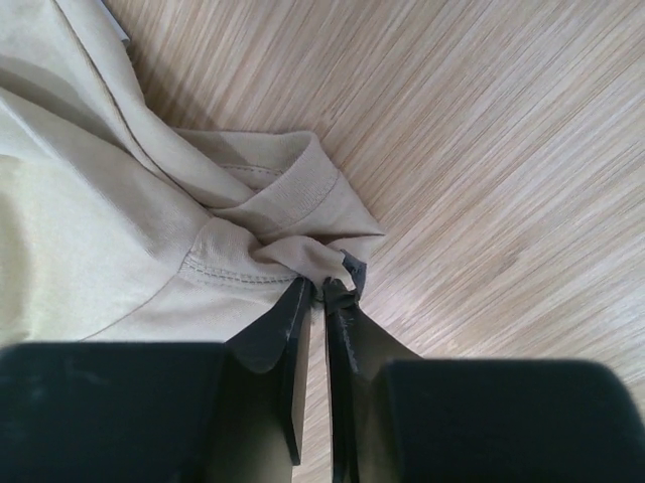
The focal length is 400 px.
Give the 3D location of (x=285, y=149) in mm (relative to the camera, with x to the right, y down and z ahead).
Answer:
(-15, -35, 151)

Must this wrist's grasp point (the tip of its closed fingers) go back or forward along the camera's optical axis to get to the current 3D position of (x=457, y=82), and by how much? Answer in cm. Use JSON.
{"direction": "back", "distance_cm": 2.1}

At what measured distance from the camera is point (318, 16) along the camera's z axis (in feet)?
0.42

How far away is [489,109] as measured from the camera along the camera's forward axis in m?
0.13

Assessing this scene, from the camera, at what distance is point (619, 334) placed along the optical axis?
0.523 feet

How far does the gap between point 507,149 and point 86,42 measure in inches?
6.12

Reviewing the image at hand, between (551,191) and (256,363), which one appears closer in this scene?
(256,363)

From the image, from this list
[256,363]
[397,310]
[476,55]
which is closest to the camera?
[256,363]

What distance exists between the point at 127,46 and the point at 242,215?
76mm

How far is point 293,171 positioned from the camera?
0.484ft

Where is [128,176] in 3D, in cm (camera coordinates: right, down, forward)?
(-7.7, -2.5, 15.5)

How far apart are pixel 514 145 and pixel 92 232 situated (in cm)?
18.7

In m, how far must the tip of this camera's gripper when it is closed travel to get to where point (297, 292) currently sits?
0.02

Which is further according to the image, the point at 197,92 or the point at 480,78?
the point at 197,92

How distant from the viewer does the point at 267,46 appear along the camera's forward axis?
0.14 meters

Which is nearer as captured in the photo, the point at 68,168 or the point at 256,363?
the point at 256,363

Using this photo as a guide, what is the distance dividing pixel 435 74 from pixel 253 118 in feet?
0.22

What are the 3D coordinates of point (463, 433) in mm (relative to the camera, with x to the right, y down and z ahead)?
(11, 15, 30)

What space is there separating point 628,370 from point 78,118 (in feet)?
0.83

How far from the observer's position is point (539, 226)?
0.15 metres

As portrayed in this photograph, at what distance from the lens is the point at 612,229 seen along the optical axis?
0.460 ft

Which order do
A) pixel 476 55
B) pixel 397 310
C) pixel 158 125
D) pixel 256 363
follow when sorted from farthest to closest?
pixel 397 310, pixel 158 125, pixel 476 55, pixel 256 363

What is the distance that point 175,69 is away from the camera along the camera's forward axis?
0.15 metres

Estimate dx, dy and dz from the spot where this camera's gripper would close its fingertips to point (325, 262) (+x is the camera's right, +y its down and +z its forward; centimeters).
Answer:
(0.3, -1.0, 0.3)

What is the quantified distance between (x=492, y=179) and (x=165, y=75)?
12.8 cm

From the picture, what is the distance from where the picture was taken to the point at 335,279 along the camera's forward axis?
0.484 feet

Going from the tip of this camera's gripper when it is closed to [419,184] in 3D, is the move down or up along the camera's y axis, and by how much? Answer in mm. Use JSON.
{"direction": "up", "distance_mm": 39}
